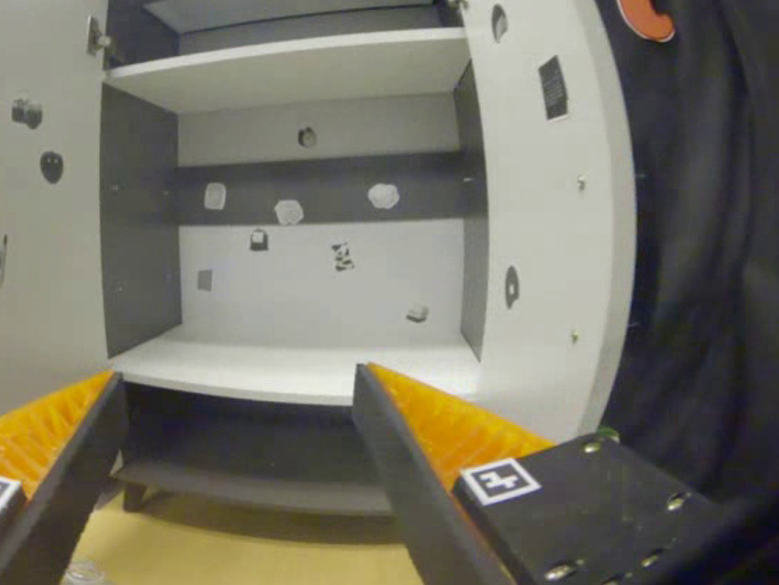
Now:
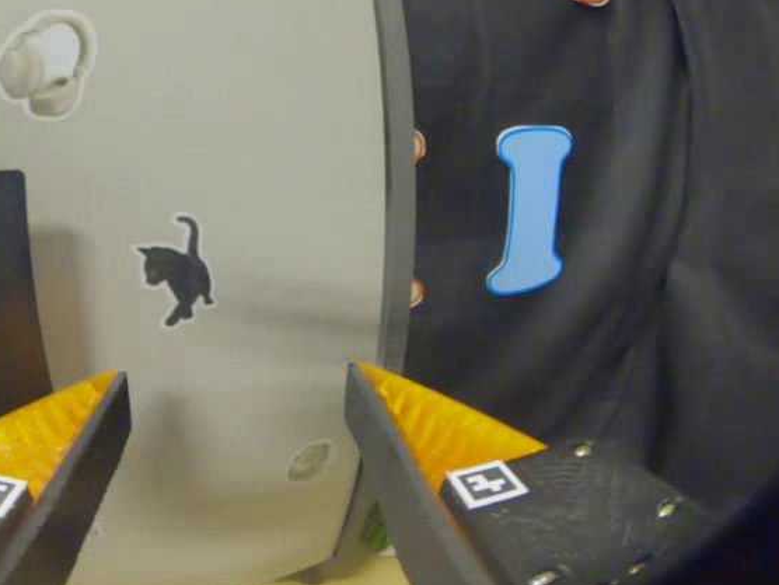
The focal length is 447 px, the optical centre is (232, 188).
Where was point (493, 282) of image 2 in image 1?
hidden
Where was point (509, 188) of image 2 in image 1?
hidden
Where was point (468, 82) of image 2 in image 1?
hidden
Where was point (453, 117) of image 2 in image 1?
hidden
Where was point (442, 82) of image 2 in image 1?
hidden
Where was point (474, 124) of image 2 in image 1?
hidden
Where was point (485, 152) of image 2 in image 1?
hidden
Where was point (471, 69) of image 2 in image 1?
hidden
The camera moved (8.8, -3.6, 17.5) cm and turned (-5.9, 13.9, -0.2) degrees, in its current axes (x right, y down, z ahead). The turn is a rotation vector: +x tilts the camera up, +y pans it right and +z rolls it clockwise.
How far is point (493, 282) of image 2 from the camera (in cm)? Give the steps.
Same point in image 1: hidden, so can't triangulate
Depth: about 66.4 cm
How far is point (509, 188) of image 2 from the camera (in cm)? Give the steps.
Same point in image 1: hidden, so can't triangulate
Depth: about 64.3 cm
